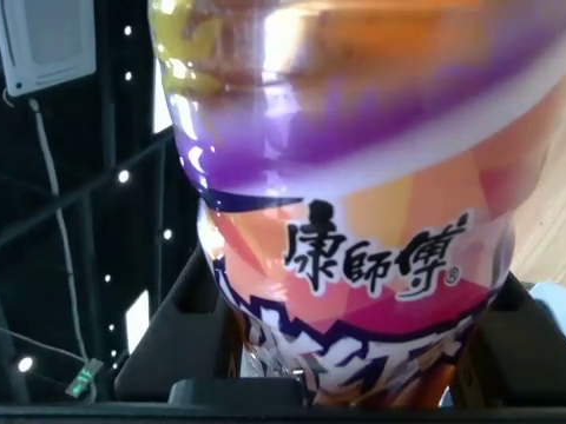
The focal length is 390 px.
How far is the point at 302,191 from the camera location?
2.24 inches

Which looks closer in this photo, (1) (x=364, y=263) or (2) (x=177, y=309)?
(1) (x=364, y=263)

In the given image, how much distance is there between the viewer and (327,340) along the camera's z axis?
69 mm

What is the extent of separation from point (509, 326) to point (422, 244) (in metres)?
0.034

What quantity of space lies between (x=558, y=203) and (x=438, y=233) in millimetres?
264

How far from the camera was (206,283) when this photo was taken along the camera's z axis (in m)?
0.089

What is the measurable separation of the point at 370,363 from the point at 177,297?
0.043 metres

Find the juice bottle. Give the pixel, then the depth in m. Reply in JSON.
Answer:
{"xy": [368, 165], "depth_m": 0.053}

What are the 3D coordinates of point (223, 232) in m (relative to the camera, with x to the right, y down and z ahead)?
(-0.010, 0.004, 0.069)

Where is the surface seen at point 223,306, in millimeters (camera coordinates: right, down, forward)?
(-12, 20, 83)

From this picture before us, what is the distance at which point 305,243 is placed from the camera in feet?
0.199

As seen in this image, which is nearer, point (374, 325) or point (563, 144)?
point (374, 325)

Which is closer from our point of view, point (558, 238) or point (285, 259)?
point (285, 259)

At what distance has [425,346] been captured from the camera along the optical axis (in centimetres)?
7.0

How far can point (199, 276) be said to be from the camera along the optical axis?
91mm

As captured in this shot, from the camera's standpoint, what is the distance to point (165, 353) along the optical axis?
7.4cm

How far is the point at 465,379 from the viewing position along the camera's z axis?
0.080 metres
